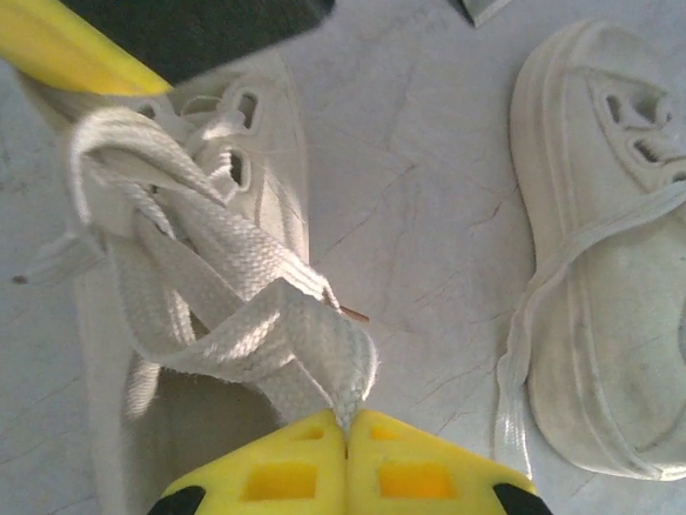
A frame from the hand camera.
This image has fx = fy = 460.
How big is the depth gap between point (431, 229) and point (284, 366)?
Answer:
0.137 m
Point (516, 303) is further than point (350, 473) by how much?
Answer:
0.182 m
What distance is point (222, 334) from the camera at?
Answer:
0.101 m
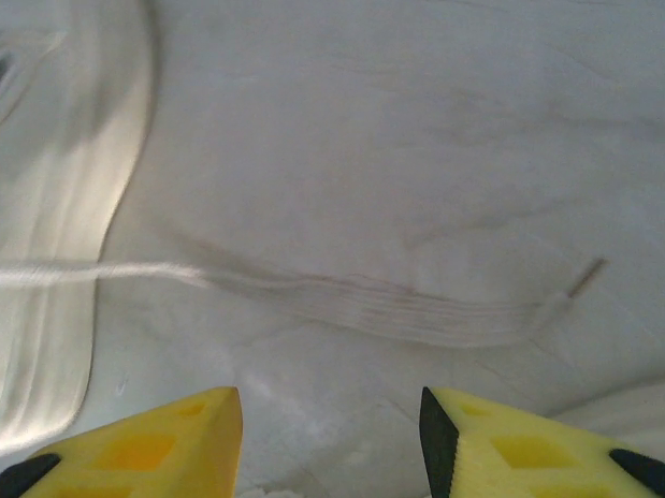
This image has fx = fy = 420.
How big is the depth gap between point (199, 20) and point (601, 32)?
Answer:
0.055 m
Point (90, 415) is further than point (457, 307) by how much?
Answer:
0.063 m
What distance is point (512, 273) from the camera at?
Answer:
0.155 m
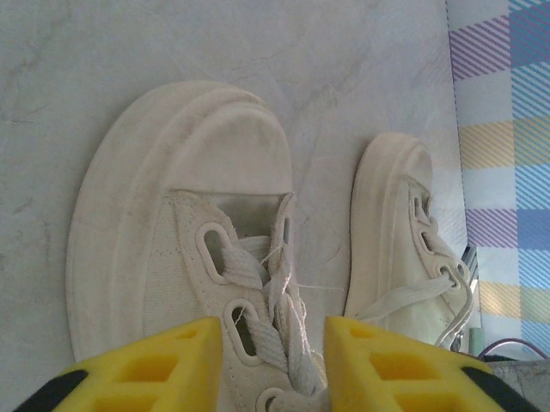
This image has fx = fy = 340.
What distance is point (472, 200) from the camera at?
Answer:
0.693 m
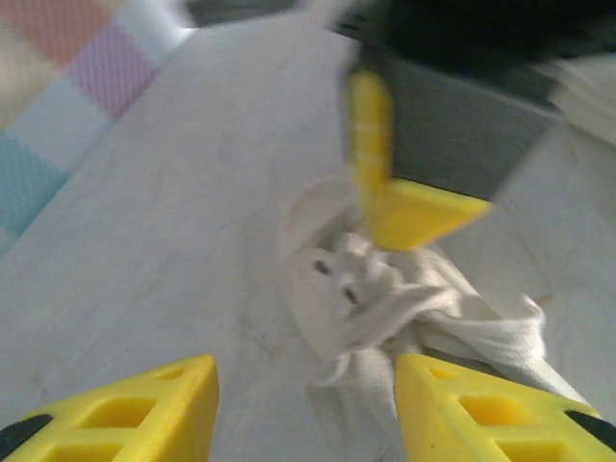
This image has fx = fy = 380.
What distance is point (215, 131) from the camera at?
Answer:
0.391 m
